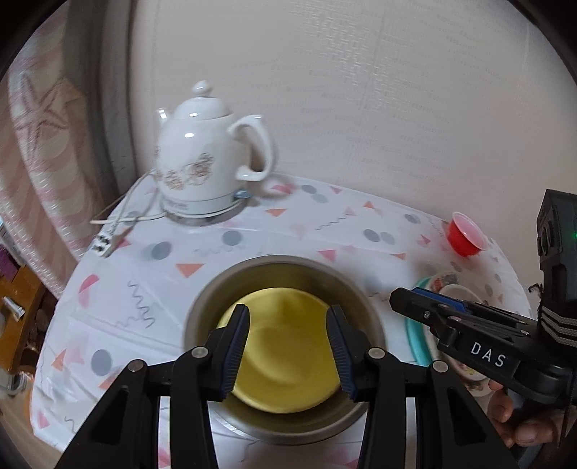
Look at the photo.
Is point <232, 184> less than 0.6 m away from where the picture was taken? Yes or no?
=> Yes
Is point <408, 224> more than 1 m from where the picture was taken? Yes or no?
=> No
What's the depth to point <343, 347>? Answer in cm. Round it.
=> Roughly 8 cm from the viewpoint.
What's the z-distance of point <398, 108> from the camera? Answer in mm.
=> 319 mm, roughly.
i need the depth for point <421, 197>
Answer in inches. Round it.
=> It's about 18 in away.
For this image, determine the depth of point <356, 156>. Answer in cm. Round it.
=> It's about 41 cm away.
